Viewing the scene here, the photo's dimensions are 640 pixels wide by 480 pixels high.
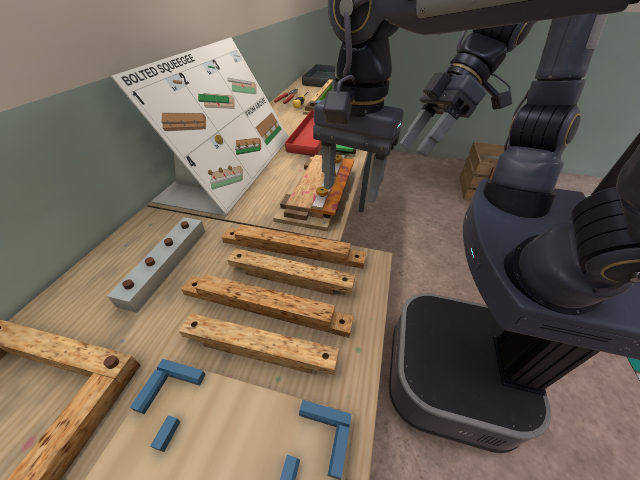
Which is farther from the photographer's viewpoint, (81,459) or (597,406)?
(597,406)

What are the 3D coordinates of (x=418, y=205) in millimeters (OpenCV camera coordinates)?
(730, -256, 2118)

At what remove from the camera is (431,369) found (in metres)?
0.986

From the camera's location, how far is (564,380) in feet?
3.972

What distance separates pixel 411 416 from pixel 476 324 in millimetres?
427

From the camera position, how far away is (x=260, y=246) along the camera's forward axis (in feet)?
1.803

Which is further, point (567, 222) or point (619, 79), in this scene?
point (619, 79)

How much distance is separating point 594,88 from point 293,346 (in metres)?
2.943

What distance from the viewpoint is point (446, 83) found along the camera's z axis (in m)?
0.482

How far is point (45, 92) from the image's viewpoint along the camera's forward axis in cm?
43.4

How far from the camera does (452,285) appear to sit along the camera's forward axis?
1574mm

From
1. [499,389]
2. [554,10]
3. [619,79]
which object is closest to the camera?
[554,10]

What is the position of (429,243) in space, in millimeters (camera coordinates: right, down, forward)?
(697, 22, 1819)

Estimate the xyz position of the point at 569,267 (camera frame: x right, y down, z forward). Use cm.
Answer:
(39.4, 4.3, 45.1)

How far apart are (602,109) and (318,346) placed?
9.839ft

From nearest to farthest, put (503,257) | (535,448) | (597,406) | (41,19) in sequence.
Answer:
(41,19) < (503,257) < (535,448) < (597,406)

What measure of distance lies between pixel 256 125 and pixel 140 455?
728 mm

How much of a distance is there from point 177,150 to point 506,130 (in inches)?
107.46

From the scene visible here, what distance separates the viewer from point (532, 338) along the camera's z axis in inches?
33.67

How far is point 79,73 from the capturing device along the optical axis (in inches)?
18.70

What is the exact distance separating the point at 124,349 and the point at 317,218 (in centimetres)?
39.6

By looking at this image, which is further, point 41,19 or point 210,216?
point 210,216

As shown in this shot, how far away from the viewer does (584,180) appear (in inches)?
95.25
